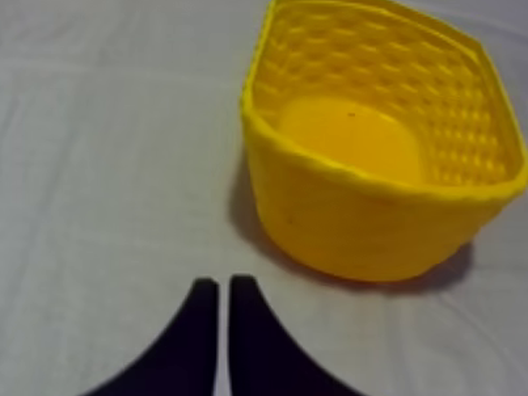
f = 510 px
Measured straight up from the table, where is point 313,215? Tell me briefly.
Its height is 5.8 centimetres.
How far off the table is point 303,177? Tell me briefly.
It's 8.4 centimetres up.
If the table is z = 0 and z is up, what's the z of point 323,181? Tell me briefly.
It's 8.8 centimetres up.
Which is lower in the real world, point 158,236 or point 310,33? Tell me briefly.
Point 158,236 is lower.
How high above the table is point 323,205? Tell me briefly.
Its height is 7.0 centimetres.
